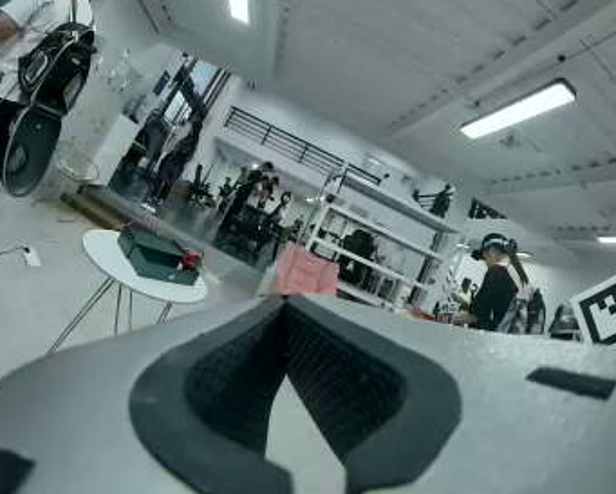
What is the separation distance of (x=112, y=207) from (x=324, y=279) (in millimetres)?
2745

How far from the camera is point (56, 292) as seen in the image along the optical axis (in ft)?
4.54

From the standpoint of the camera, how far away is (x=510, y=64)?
1.56 meters

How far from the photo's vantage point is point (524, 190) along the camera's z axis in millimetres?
3428

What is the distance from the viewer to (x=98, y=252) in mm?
780

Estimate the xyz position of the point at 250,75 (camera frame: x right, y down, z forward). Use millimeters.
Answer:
(-819, -2441, 3313)

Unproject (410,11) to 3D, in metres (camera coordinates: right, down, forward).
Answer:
(0.897, -1.786, 1.580)

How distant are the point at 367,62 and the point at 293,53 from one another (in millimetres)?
992

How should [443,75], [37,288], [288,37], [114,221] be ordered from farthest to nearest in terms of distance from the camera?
[114,221] > [288,37] > [443,75] > [37,288]

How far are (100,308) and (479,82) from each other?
3.49 metres

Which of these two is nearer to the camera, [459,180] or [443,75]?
[443,75]

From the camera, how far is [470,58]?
1.83 meters

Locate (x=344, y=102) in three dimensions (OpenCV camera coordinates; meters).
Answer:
(0.569, -2.055, 3.551)

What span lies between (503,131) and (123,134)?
4.89 m

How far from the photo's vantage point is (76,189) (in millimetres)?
2719

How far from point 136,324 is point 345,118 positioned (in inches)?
148.71

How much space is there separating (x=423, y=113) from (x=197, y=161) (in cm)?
631.9

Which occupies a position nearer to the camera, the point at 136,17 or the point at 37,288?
the point at 37,288

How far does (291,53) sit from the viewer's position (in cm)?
278.6

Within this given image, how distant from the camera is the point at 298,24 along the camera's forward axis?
2195 millimetres

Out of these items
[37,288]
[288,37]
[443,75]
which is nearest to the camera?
[37,288]

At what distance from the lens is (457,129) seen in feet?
9.95
